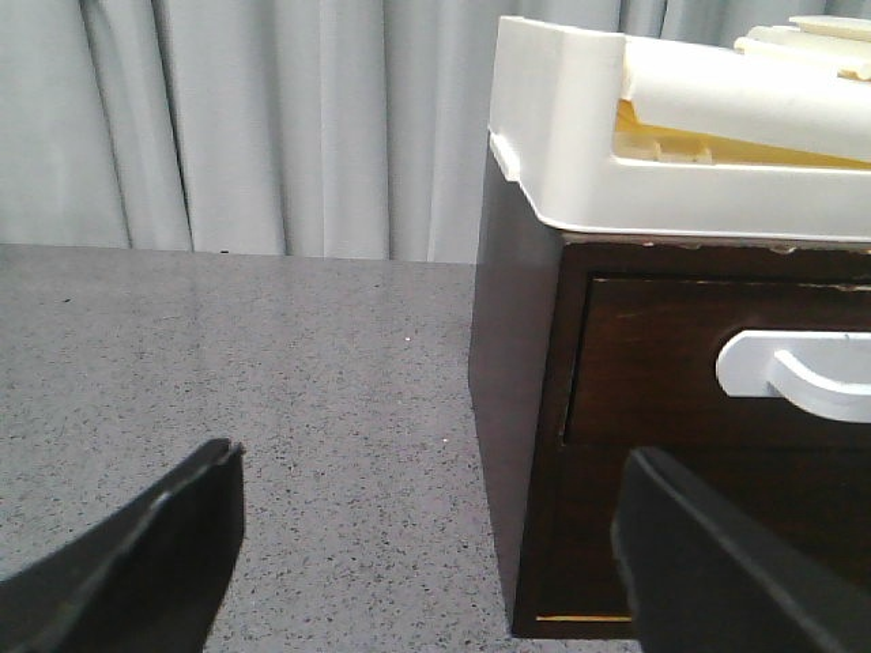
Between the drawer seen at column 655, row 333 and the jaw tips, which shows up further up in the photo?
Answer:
the drawer seen at column 655, row 333
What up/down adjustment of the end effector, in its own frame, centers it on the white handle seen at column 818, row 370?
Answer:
5.0 centimeters down
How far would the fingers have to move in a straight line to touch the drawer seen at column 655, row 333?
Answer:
18.0 centimeters
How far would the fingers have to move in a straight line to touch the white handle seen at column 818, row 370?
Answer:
21.9 centimeters
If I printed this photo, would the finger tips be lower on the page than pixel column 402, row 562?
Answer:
no
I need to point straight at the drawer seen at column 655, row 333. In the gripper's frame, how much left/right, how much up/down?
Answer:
9.1 centimeters right; 3.7 centimeters down
